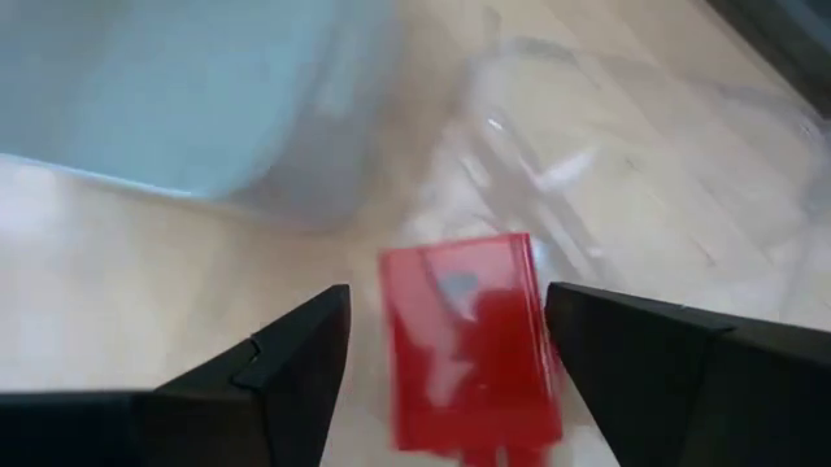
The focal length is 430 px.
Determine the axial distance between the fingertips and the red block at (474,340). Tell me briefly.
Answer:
8 millimeters from the fingertips.
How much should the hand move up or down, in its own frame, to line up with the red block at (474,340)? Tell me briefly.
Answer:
You need 16 millimeters down.
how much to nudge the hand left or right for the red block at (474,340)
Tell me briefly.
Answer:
Just about 7 millimeters to the right.
